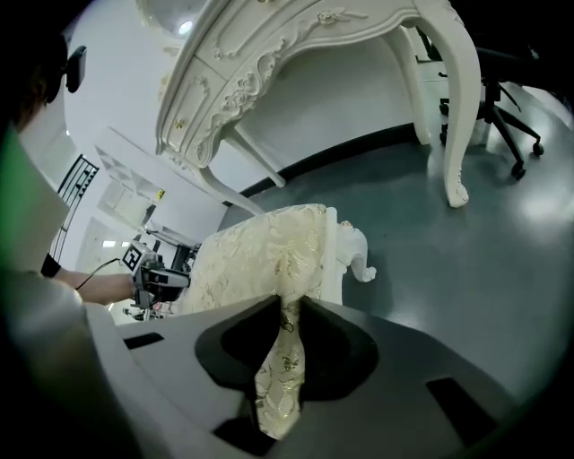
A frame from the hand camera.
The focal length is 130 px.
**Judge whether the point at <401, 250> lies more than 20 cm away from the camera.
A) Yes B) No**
A

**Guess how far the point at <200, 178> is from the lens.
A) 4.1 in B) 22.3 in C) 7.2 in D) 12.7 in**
B

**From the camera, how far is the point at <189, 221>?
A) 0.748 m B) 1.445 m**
B

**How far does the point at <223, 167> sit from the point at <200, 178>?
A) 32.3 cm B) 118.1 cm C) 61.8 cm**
C

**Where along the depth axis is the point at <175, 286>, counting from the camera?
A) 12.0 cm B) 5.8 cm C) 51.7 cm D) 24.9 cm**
D

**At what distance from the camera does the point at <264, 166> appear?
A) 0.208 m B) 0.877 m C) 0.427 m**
B

